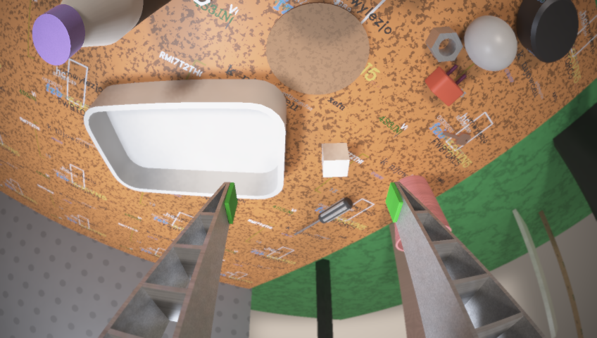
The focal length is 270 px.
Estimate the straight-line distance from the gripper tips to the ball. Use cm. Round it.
roughly 21 cm
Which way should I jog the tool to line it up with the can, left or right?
right
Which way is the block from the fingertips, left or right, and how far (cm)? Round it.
4 cm to the right
